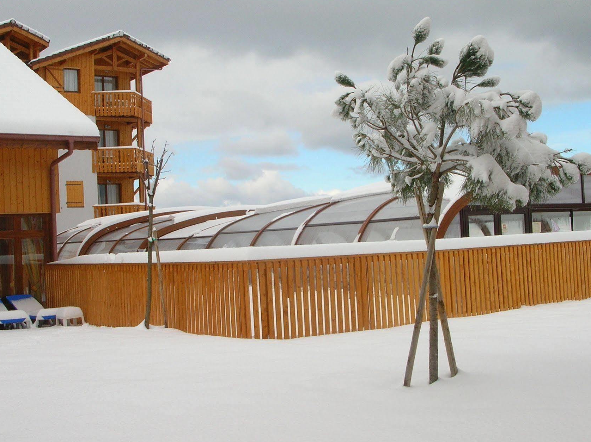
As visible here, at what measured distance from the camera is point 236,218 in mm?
15851

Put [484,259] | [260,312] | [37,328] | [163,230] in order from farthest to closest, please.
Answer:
[163,230] → [37,328] → [484,259] → [260,312]

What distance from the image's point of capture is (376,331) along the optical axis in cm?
906

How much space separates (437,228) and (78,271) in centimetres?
1072

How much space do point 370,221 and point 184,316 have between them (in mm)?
4023

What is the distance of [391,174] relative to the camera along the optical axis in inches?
235

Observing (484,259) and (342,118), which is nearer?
(342,118)

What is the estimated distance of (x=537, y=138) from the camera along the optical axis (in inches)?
225

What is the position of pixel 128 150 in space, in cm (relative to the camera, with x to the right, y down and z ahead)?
(-764, -322, 2851)

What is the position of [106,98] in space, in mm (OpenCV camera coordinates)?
(-8725, -5674, 28736)

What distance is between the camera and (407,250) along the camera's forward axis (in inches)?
390

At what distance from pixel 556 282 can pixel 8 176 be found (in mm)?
12088

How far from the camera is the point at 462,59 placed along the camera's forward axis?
545 centimetres

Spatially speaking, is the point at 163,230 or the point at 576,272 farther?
the point at 163,230

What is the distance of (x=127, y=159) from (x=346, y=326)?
70.3 ft

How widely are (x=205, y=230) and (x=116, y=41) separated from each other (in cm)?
1645

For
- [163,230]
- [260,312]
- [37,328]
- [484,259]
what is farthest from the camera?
[163,230]

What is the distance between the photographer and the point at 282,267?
876cm

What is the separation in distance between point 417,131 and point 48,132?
32.6ft

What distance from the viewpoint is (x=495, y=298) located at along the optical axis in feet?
35.5

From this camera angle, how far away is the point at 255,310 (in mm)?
8681

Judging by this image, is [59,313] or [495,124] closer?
[495,124]

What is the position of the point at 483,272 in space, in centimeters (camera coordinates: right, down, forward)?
(330, 91, 1073)
